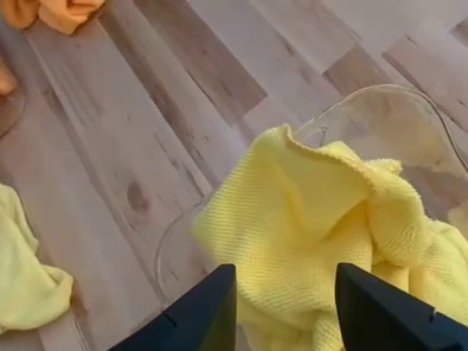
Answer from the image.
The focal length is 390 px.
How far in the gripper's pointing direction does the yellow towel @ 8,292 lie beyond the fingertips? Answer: 21.4 cm
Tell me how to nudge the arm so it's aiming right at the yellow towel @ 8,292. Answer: Left 24.3 cm, then down 14.0 cm
